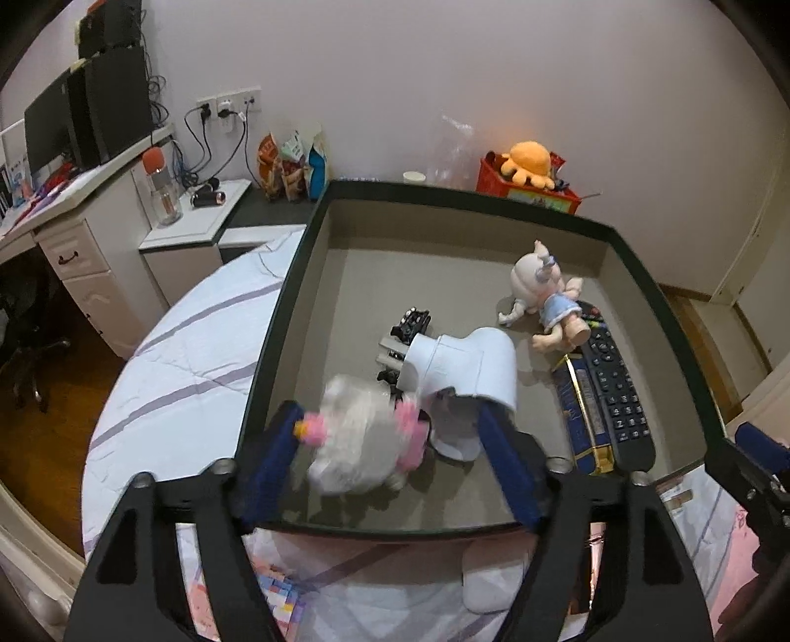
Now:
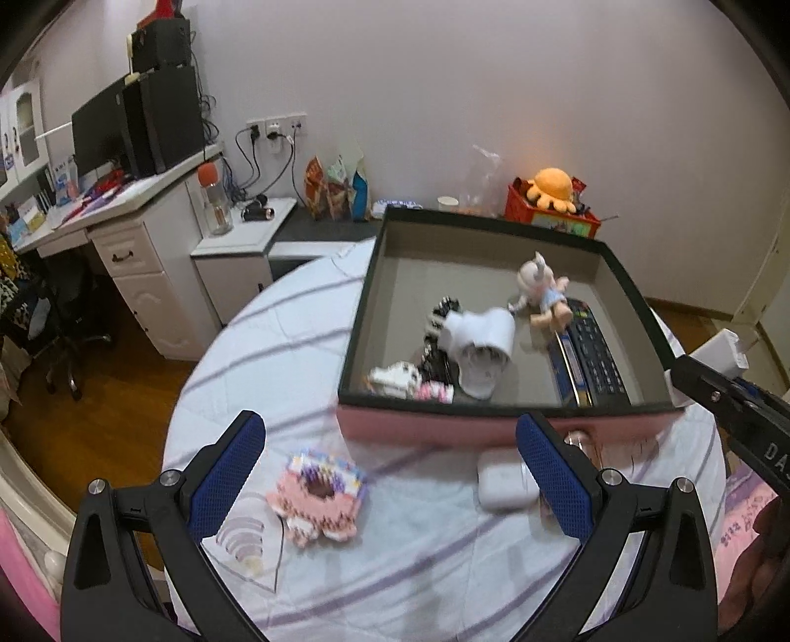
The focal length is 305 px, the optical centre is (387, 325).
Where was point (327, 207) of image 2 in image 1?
[282, 187]
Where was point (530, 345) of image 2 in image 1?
[530, 374]
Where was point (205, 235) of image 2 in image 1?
[153, 226]
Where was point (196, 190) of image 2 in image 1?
[142, 178]
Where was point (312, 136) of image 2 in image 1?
[266, 111]
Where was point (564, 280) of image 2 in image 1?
[577, 283]
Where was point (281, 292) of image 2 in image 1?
[193, 306]
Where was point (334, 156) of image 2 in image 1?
[289, 132]
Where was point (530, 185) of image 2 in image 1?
[504, 160]
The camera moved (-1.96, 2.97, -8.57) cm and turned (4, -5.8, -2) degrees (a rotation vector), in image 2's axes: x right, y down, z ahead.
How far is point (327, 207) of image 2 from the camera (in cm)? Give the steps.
In image 1: (282, 187)
Lens distortion: too large to triangulate
Depth ≈ 104.8 cm
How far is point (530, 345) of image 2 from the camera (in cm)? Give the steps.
In image 1: (530, 374)
Lens distortion: too large to triangulate
Depth ≈ 25.8 cm
